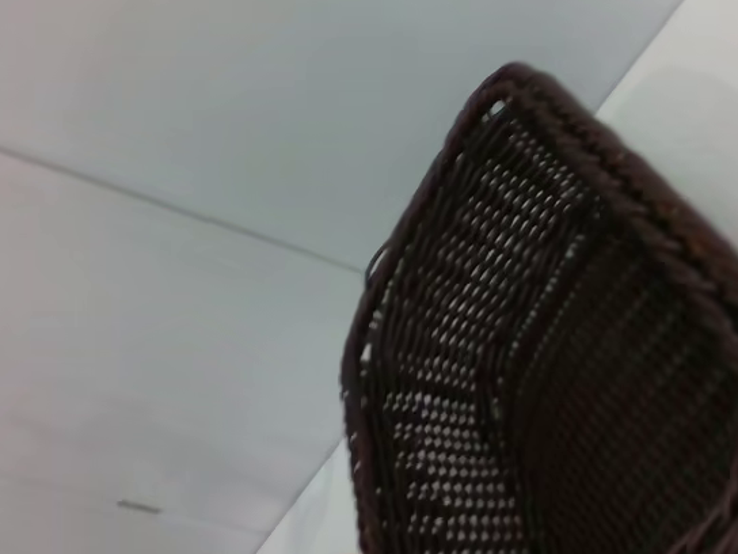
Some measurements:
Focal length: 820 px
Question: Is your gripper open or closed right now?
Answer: I can't tell, because no gripper fingers are clearly visible in this view.

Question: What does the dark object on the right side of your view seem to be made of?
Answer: It seems to be made of woven wicker or a similar wicker-like material.

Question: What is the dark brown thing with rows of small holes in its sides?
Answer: It's a basket.

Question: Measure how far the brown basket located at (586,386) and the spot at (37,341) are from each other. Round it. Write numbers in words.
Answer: Eighteen inches

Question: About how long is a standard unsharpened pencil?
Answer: A standard unsharpened pencil is about 19 centimetres long.

